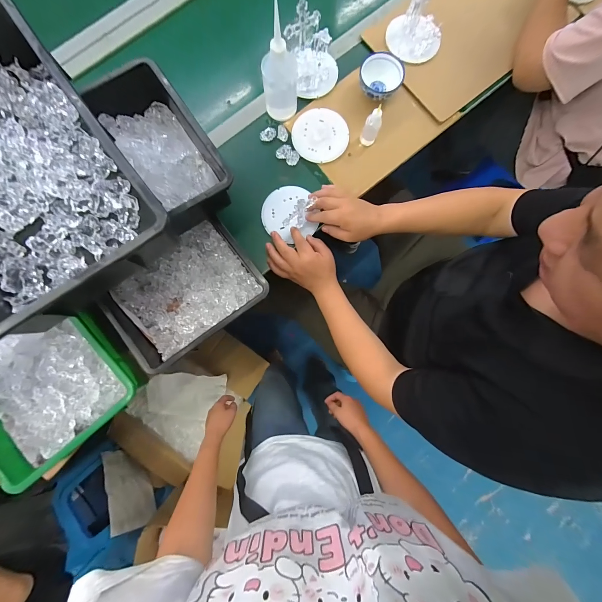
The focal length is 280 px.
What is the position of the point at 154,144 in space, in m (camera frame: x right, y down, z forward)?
(-0.267, -0.285, 0.512)

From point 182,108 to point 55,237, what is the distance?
0.299m

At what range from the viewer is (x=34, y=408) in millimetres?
542

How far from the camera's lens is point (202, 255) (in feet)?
1.969

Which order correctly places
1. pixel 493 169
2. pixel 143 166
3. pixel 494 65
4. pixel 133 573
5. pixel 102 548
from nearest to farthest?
pixel 133 573 < pixel 143 166 < pixel 494 65 < pixel 102 548 < pixel 493 169

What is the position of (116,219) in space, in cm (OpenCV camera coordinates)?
(-28.3, -12.5, 43.0)

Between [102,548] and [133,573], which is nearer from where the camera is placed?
[133,573]

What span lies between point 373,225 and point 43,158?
1.817ft

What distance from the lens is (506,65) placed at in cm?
71.7

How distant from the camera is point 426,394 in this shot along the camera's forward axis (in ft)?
1.446

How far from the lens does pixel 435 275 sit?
22.19 inches

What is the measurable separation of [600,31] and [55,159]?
104.0 centimetres

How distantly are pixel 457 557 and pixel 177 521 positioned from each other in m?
0.353

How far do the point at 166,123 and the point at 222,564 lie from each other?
69.3 cm

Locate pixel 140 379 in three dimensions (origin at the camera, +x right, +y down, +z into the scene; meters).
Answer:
(-0.319, 0.156, 0.557)

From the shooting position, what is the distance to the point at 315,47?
64.6cm

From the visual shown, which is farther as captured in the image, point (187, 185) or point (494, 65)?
point (494, 65)

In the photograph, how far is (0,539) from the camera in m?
0.708

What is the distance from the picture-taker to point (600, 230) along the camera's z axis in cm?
20.3

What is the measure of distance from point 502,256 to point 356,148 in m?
0.400

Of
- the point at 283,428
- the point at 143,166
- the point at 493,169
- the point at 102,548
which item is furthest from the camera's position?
the point at 493,169

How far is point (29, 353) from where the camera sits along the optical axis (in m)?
0.528
